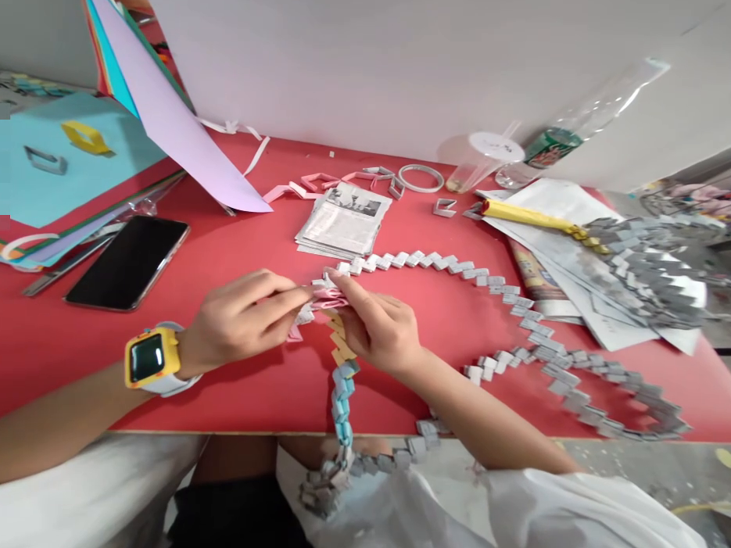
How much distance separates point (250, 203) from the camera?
0.343 meters

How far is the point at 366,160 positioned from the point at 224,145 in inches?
10.43

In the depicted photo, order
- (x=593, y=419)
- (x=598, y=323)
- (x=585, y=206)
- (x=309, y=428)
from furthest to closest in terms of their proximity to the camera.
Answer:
(x=585, y=206) > (x=598, y=323) > (x=593, y=419) > (x=309, y=428)

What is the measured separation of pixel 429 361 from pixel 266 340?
0.147 m

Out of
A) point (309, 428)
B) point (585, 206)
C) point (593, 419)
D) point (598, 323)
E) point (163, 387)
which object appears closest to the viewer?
point (163, 387)

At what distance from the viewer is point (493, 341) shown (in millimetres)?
352

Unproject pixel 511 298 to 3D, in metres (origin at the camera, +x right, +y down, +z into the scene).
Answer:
(0.196, 0.045, 0.368)

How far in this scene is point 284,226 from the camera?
13.94 inches

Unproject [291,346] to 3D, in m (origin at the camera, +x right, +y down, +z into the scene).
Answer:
(-0.086, 0.111, 0.272)

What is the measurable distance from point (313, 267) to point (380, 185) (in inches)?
9.76

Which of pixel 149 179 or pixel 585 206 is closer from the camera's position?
pixel 149 179

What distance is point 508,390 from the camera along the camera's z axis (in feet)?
1.077

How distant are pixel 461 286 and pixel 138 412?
43.0 cm

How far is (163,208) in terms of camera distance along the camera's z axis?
11.79 inches

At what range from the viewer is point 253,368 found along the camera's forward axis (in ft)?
0.812

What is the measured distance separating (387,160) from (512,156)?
0.695 feet

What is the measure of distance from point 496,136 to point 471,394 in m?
0.480

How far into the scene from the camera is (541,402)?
1.081ft

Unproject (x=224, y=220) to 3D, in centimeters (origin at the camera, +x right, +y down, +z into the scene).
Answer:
(-20.4, -10.3, 32.9)

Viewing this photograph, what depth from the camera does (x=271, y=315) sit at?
154 mm

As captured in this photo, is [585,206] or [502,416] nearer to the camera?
[502,416]

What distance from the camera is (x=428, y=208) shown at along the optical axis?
0.452 m

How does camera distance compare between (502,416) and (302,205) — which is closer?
(502,416)
